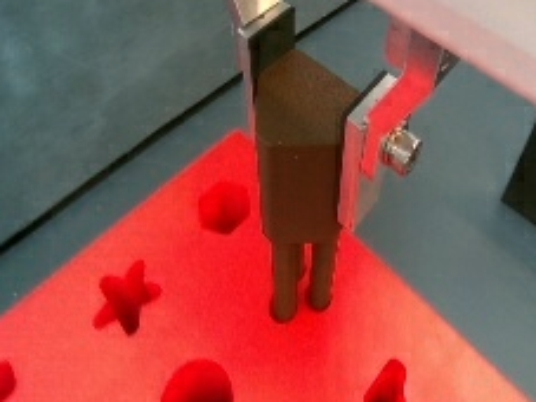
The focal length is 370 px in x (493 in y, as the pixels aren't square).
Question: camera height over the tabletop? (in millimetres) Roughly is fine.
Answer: ~223 mm.

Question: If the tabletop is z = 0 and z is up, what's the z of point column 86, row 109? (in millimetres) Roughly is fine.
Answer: ~36 mm.

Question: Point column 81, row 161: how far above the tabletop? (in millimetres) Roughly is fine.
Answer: ~16 mm.

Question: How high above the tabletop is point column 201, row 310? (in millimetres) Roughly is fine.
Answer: ~50 mm.

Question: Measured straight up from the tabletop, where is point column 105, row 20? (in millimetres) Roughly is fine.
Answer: ~69 mm.

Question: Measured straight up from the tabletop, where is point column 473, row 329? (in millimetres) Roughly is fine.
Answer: ~0 mm.

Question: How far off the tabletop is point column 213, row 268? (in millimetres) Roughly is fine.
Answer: ~50 mm.

